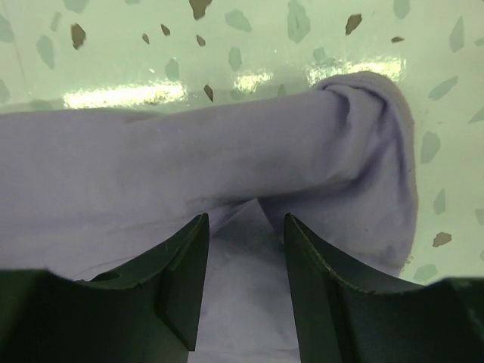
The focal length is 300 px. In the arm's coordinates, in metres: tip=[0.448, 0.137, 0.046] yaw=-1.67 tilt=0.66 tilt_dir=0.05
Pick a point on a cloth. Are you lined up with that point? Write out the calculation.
Cloth: pixel (100, 184)
Spot straight below the gripper: (248, 213)
Offset right in the image ≈ -0.089 m
Offset up in the image ≈ 0.012 m
Image right, in the arm's axes = (cos(yaw), sin(yaw)) = (cos(-1.67), sin(-1.67)) = (-0.099, -0.995)
Image up, in the arm's axes = (-sin(yaw), cos(yaw)) = (0.995, -0.099)
Move = offset right × image right + offset up × image up = -0.089 × (-0.099, -0.995) + 0.012 × (0.995, -0.099) = (0.021, 0.087) m
Target = tip + move = (0.448, 0.137) + (0.021, 0.087) = (0.469, 0.224) m
Length of the move = √(0.021² + 0.087²) = 0.089 m
Lined up (within 0.02 m)? 0.089 ≥ 0.02, so no
